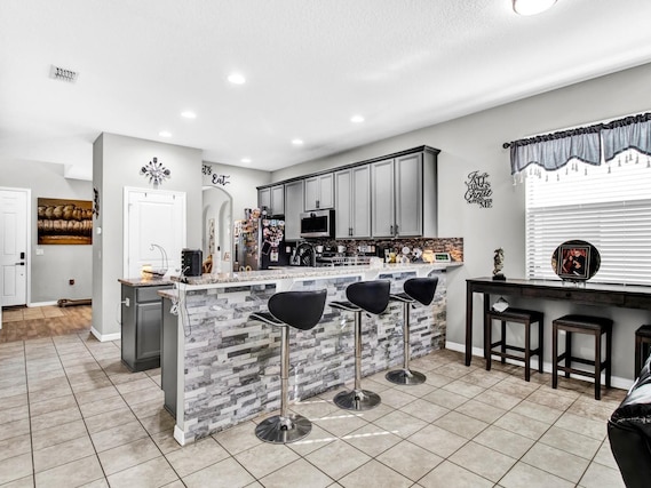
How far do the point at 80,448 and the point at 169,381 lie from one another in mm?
628

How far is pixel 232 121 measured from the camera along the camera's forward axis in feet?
15.3

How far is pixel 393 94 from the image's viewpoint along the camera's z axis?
12.5 ft

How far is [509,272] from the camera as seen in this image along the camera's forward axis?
3959mm

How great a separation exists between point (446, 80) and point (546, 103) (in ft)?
3.62

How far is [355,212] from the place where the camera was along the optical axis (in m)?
5.39

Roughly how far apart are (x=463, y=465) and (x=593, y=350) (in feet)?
6.80

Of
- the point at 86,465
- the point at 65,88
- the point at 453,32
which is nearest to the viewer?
the point at 86,465

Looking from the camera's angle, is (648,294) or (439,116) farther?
(439,116)

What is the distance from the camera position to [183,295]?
2451 mm

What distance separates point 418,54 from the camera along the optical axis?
3013 millimetres

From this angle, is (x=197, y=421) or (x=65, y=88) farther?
(x=65, y=88)

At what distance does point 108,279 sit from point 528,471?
16.9 ft

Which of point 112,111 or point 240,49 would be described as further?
point 112,111

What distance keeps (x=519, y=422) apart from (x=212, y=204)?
28.6 ft

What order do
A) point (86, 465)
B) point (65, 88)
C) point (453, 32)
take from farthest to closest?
point (65, 88)
point (453, 32)
point (86, 465)

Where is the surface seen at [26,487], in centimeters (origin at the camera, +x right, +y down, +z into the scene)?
(-158, 129, 205)

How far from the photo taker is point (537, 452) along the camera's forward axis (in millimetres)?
2286

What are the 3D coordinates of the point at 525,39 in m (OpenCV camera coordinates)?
(1.50, -1.54, 2.77)

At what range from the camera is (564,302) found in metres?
3.55

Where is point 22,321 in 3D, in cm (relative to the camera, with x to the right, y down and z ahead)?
(-491, 126, 629)

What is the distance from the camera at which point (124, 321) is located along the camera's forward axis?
4108 millimetres

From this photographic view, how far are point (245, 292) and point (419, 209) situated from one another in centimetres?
260
